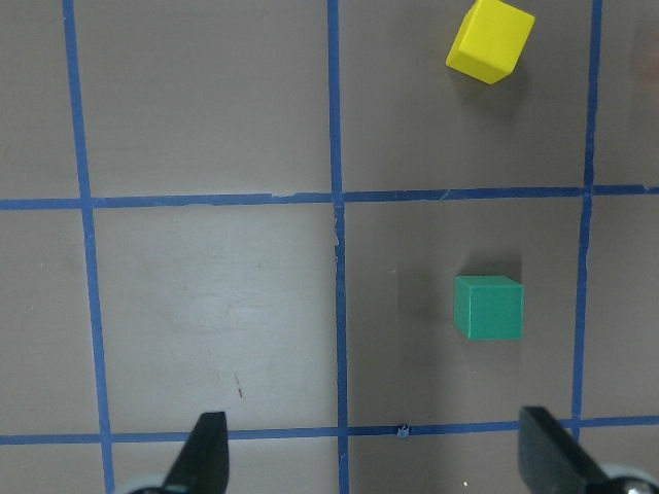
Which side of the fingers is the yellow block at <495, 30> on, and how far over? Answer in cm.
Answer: 12.1 centimetres to the right
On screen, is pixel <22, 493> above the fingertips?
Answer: no
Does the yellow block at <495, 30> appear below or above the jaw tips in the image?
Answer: above
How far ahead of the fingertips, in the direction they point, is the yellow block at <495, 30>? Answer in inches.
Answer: 9.9 inches
